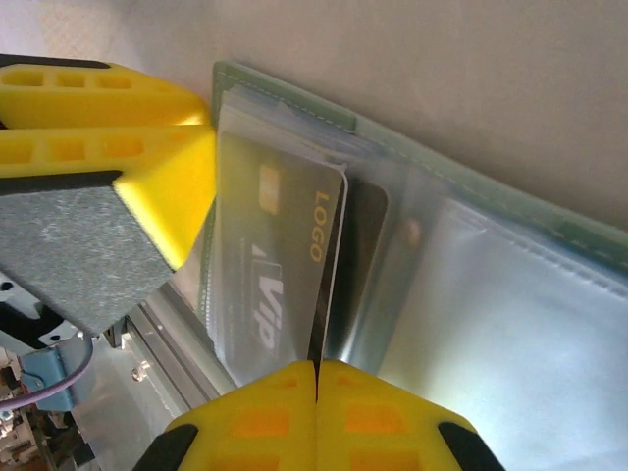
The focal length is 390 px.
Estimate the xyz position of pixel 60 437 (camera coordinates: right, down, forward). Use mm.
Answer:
(-1932, 1554, 2962)

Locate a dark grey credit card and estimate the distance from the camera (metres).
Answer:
(285, 244), 0.101 metres

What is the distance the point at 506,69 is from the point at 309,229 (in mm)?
51

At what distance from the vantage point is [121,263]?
4.00 inches

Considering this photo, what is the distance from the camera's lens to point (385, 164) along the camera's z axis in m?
0.08

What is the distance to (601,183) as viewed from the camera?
0.196 ft

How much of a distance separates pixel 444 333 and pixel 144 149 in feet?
0.28

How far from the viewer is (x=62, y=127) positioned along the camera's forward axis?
11.5 cm

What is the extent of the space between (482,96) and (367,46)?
1.11 inches

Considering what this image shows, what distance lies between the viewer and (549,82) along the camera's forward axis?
0.201 feet

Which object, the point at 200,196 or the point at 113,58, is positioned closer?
the point at 200,196

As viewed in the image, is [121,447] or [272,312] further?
[121,447]

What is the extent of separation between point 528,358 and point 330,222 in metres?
0.05

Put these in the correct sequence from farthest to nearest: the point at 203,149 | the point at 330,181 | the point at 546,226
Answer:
the point at 203,149 > the point at 330,181 > the point at 546,226

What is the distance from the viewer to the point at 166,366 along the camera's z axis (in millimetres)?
245

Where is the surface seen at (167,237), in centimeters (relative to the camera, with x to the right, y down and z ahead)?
(-3.8, 0.0, 10.2)

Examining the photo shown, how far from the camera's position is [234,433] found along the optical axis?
0.201ft

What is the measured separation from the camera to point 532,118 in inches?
2.52
